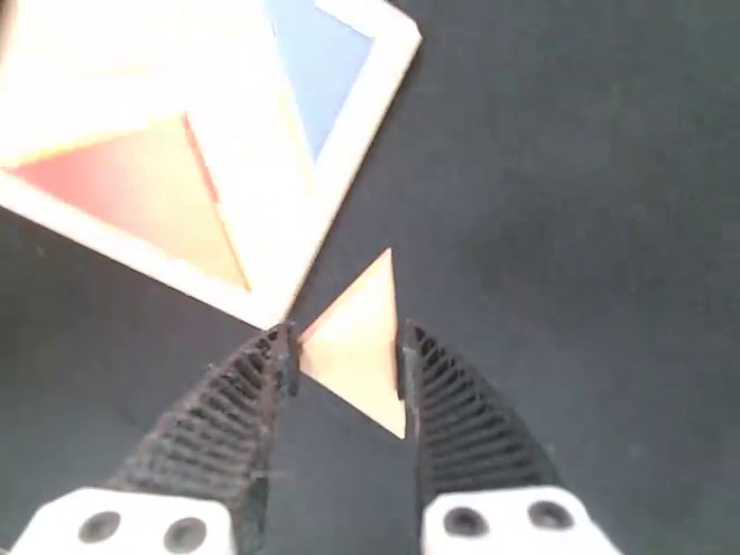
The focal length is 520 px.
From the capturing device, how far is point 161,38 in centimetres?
17.7

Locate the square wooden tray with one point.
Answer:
[387, 64]

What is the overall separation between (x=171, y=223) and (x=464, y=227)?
0.359 feet

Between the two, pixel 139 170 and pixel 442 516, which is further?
pixel 139 170

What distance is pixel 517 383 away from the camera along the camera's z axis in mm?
222

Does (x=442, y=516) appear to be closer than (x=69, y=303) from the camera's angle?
Yes

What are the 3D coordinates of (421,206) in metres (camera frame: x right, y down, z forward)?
(0.022, -0.024, 0.200)

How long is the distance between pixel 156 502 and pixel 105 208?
5.60 inches

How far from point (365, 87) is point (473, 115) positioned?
41mm

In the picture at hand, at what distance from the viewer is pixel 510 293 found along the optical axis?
211 mm

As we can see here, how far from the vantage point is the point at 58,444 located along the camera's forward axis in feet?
0.718

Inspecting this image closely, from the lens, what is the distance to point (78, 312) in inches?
8.04

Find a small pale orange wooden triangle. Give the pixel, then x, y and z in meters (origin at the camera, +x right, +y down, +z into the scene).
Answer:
[356,372], at (-0.002, 0.025, 0.124)

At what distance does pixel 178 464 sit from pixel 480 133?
6.09 inches

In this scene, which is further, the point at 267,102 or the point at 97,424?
the point at 97,424

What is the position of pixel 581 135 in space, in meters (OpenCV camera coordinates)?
(0.081, -0.050, 0.196)

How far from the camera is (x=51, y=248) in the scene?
7.77 inches

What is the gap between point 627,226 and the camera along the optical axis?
0.205 meters

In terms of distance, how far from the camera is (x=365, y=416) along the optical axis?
22.3cm
